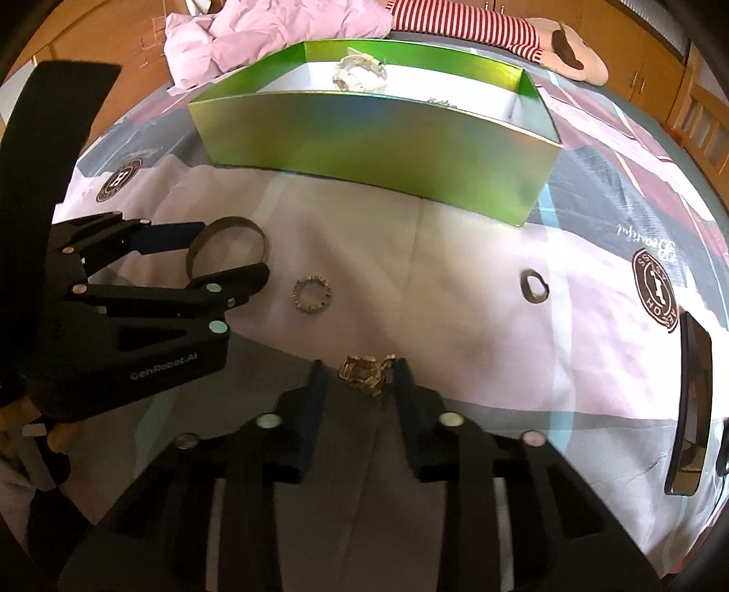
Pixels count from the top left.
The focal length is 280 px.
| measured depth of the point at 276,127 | 166 mm |
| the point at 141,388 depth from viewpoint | 67 mm |
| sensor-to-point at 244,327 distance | 145 mm |
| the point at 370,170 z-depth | 179 mm |
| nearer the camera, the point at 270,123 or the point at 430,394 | the point at 430,394 |
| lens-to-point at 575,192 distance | 191 mm |
